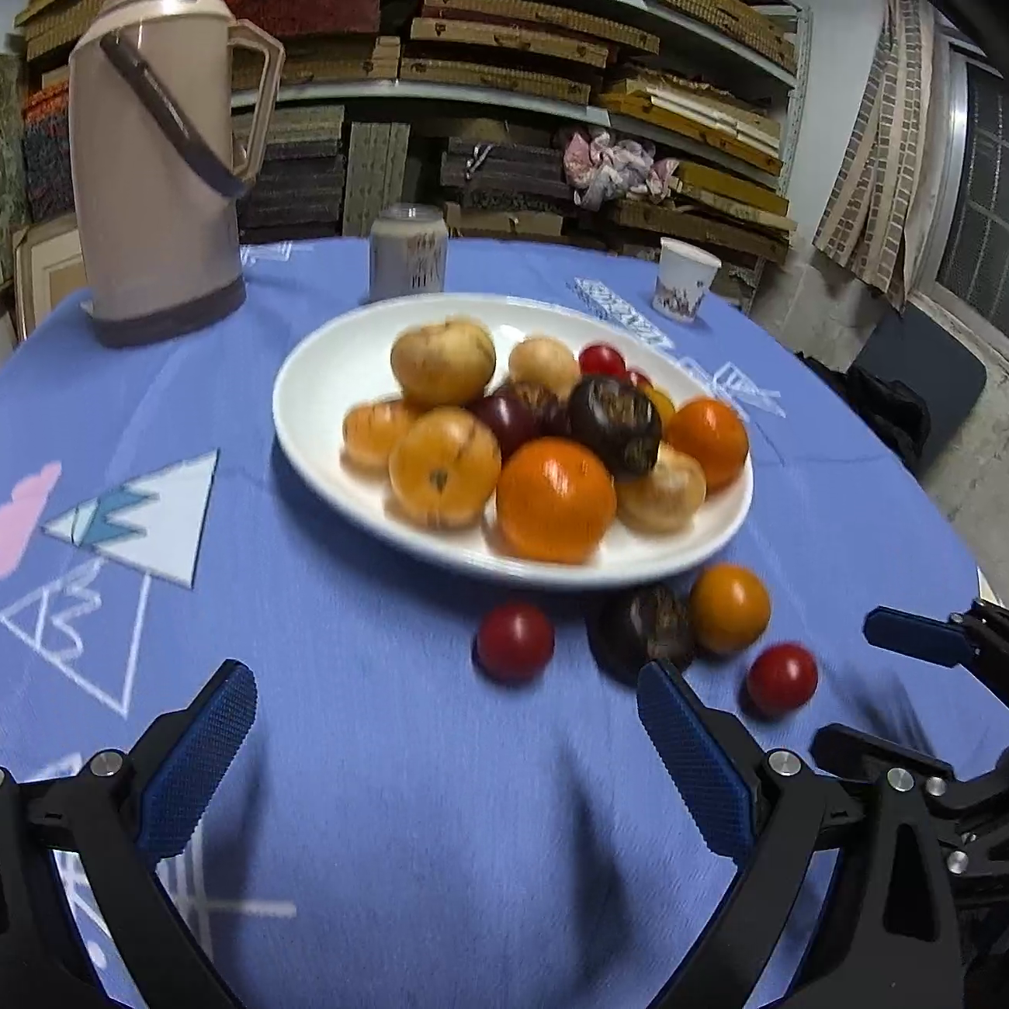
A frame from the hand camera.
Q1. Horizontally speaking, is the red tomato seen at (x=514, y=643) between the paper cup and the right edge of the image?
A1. No

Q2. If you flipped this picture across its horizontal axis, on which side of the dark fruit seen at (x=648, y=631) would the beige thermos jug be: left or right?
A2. Left

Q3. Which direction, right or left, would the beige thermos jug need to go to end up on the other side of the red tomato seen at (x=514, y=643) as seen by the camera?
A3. Right

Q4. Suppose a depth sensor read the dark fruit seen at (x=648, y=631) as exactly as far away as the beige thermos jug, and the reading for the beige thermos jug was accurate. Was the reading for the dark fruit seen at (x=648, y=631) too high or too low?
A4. Too high

